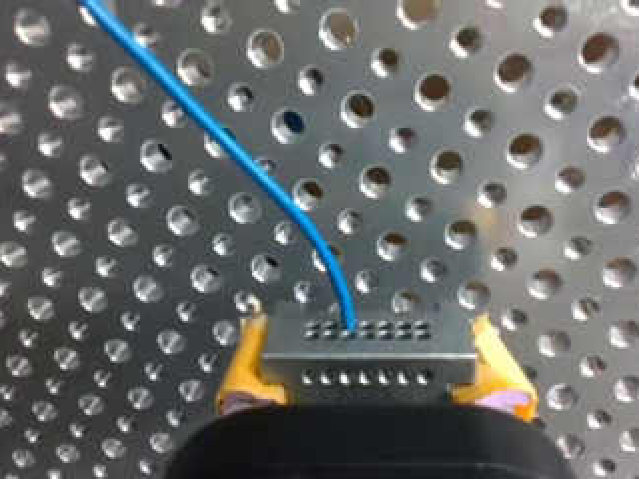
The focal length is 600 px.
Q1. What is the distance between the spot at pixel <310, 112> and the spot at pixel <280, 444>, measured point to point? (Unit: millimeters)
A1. distance from the spot at pixel <310, 112> to the spot at pixel <280, 444> is roughly 102mm

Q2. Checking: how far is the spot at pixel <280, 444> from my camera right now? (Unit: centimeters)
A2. The spot at pixel <280, 444> lies at roughly 8.2cm from the camera.

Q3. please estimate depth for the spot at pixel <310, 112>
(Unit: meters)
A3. Seen from the camera, the spot at pixel <310, 112> lies at a depth of 0.163m.

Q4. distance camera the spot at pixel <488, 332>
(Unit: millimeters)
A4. The distance from the camera to the spot at pixel <488, 332> is 133mm.

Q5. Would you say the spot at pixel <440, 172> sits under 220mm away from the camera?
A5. Yes.

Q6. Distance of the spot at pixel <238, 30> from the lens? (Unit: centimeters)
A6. Looking through the camera, the spot at pixel <238, 30> is about 15.8cm away.

